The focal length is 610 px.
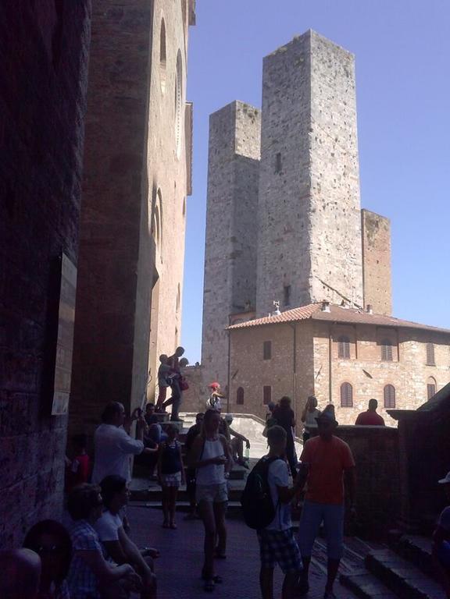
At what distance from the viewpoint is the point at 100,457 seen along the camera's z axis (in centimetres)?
487

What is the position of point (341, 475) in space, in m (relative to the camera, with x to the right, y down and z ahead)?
(1.01, 1.52, 5.23)

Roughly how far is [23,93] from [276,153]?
30.8m

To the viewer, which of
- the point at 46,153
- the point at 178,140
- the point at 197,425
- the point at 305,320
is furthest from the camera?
the point at 305,320

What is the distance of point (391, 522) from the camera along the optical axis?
793cm

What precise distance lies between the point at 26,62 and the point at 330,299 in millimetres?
28002

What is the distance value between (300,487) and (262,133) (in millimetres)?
31717

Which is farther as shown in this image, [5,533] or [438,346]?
[438,346]

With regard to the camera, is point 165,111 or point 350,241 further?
point 350,241

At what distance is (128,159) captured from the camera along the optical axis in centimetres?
885

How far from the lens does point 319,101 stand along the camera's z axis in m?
32.0

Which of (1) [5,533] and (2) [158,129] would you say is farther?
(2) [158,129]

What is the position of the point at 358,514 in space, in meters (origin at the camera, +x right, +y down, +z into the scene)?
(1.77, 2.86, 8.04)

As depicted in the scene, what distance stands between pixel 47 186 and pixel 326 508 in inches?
137

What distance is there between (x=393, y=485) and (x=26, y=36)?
22.7 feet

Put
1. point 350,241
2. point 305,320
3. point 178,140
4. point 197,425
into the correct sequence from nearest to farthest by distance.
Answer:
point 197,425 < point 178,140 < point 305,320 < point 350,241

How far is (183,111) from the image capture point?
17703 millimetres

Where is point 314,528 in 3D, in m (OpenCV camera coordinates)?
(0.77, 1.98, 5.21)

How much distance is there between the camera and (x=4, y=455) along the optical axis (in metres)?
3.51

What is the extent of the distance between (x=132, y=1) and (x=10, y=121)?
22.7ft

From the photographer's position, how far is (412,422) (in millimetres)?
6285

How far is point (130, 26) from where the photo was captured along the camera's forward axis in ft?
30.3

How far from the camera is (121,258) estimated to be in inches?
338
